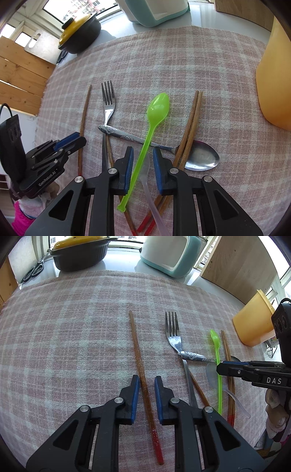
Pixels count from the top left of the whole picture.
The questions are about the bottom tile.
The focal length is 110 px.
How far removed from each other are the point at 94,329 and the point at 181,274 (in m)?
0.229

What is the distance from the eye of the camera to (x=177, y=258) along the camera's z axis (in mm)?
190

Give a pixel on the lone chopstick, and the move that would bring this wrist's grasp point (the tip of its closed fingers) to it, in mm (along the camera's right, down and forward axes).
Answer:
(140,359), offset (-7, -24, 6)

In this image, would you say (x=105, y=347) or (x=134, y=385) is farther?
(x=105, y=347)

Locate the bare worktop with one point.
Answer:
(123, 261)

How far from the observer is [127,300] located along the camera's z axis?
0.171 m

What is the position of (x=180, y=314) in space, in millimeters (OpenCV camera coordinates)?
(63, -65, 190)

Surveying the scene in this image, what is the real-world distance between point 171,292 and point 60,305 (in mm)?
216

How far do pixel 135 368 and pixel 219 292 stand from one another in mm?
431

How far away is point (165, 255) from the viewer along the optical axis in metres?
0.199

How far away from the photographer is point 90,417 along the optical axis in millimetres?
60

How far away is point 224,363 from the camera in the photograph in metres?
0.146

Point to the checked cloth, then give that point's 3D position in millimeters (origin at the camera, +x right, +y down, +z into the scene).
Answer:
(73, 327), at (-101, -33, 130)

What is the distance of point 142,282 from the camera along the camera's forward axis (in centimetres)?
20.2

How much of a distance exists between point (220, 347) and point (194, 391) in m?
0.113

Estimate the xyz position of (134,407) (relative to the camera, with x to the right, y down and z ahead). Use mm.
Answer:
(-9, 42, 75)

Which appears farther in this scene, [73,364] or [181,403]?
[73,364]

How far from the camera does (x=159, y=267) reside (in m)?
0.234

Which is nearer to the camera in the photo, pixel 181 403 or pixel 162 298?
pixel 181 403

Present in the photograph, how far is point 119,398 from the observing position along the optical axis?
0.078 m
